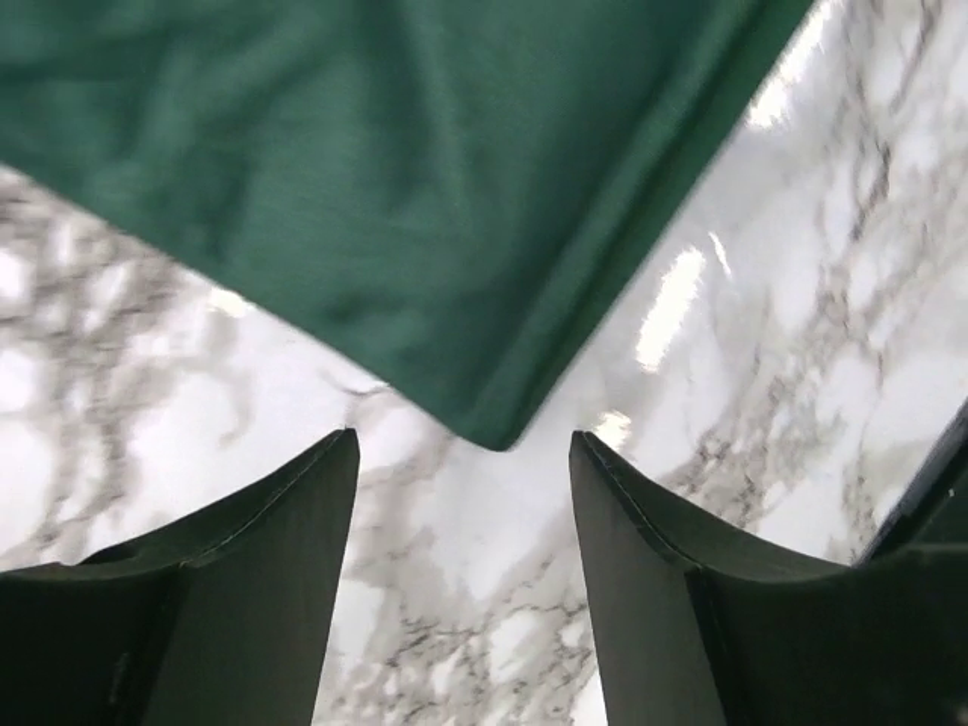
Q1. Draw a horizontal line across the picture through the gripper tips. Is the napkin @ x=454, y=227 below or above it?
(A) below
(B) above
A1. B

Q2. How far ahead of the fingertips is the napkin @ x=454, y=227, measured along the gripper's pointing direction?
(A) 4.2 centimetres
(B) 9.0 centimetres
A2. B

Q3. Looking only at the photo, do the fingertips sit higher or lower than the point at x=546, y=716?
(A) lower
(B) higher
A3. B

